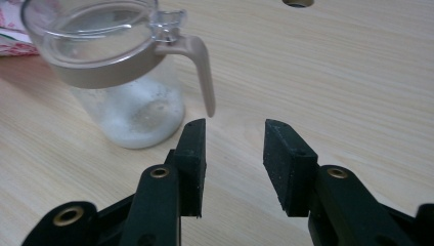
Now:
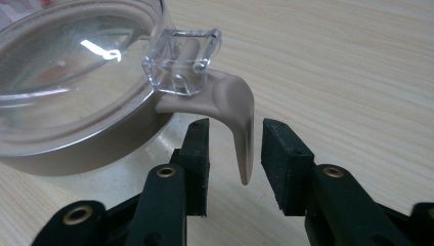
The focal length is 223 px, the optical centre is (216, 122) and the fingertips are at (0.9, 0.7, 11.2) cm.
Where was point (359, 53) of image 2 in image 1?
[295, 44]
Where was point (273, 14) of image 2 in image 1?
[235, 19]
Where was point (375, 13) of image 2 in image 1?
[308, 17]
